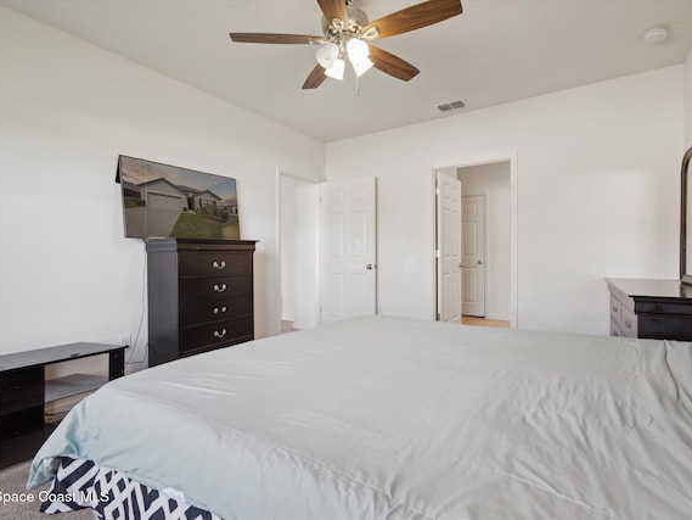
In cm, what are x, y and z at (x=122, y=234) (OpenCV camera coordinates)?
(-179, -20, 299)

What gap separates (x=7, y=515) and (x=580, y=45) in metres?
4.40

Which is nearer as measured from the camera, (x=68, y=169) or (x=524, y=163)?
(x=68, y=169)

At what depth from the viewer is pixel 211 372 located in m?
1.38

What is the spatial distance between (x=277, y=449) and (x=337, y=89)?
346 centimetres

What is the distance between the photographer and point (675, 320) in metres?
2.08

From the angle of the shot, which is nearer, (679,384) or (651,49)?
(679,384)

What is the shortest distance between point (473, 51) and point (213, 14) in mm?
1928

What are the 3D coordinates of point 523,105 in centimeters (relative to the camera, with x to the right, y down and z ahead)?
(181, -158, 396)

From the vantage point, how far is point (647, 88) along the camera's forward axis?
3.42 metres

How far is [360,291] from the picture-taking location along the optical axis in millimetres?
4923

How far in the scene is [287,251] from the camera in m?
5.82

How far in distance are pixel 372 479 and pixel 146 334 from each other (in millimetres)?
2985

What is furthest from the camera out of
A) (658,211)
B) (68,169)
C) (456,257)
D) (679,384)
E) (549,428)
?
(456,257)

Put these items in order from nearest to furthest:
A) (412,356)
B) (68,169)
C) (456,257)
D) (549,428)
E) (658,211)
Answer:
1. (549,428)
2. (412,356)
3. (68,169)
4. (658,211)
5. (456,257)

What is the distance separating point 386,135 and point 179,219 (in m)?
2.78

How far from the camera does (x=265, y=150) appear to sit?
4408 mm

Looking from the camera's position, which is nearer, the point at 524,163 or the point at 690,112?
the point at 690,112

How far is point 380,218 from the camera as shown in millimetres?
4916

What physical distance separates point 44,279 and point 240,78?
225 cm

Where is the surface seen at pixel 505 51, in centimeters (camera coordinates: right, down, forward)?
(123, -162, 300)

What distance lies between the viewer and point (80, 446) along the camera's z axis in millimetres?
1183

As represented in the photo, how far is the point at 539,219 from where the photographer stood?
3.88m
